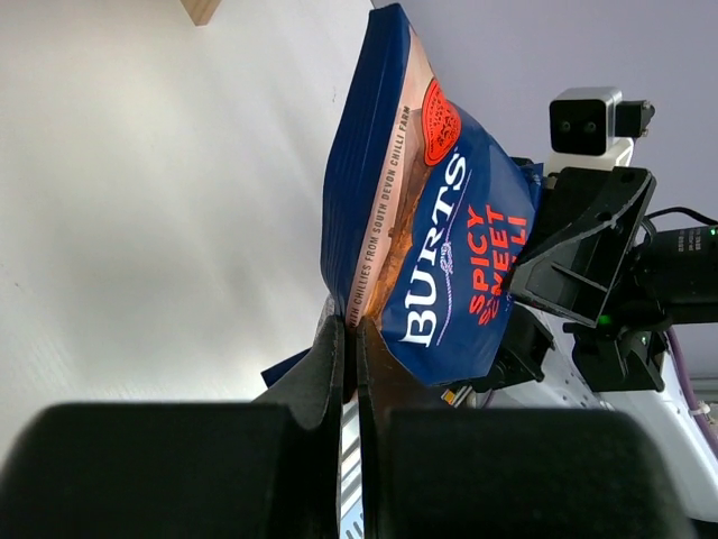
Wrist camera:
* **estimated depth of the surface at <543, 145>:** 670 millimetres
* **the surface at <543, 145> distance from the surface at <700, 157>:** 199 millimetres
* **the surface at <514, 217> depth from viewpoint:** 227 millimetres
